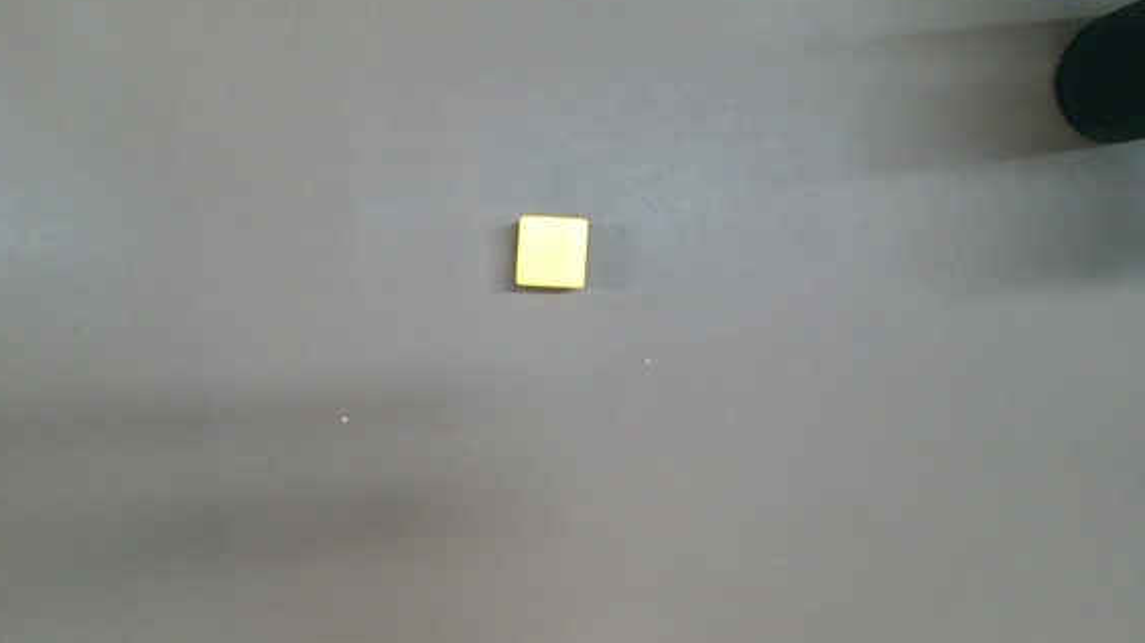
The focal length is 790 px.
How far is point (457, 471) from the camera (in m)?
0.64
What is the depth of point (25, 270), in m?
0.61
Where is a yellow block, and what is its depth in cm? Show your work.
Pixel: (551, 240)
Edges: (550, 286), (554, 217)
Size in pixels = sqrt((554 - 550)^2 + (286 - 217)^2) = 69 px
Actual size: about 5.1 cm
Distance from the camera = focal length * actual size / size in pixels = 790 * 5.1 / 69 = 58.4 cm
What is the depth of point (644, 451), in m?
0.64
